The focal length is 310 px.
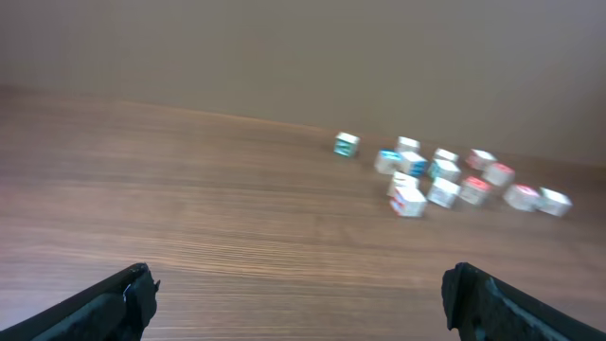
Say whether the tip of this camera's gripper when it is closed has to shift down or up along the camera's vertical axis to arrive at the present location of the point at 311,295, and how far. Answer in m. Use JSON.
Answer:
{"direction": "down", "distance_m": 0.085}

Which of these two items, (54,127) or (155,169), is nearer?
(155,169)

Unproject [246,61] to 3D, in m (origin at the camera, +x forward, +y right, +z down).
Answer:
(0.554, -0.103, -0.199)

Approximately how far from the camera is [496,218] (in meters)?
0.465

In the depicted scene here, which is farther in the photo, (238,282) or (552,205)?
(552,205)

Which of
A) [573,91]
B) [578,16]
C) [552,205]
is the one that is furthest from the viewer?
[573,91]

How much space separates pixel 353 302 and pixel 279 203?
0.159 meters

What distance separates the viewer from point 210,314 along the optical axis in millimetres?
260

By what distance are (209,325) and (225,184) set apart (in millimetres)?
200

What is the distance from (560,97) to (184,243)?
0.762 metres

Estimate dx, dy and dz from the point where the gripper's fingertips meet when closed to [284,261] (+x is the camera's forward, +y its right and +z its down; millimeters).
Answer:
(227, -19, 61)

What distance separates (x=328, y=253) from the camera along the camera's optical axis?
1.129ft

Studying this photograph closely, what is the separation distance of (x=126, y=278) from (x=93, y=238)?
0.909 feet

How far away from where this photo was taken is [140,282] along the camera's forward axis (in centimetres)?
8.8

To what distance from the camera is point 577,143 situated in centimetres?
69.9

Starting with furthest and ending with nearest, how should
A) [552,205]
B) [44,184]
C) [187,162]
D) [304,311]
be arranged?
[552,205] > [187,162] > [44,184] > [304,311]

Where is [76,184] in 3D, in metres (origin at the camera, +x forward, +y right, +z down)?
(0.364, -0.272, 0.016)

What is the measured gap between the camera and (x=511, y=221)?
18.42 inches

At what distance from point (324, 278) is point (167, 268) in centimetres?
15.3

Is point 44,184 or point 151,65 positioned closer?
point 44,184

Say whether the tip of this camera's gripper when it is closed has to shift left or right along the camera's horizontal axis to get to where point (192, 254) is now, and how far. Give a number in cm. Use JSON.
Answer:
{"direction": "left", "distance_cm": 11.1}

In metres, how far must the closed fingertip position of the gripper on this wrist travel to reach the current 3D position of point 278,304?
0.206

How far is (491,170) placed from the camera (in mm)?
558

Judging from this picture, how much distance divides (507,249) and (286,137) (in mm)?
380

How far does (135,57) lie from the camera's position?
0.539 metres

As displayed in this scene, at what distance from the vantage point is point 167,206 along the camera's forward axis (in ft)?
1.178

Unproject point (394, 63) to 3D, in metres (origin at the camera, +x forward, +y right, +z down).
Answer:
(0.572, 0.170, -0.200)
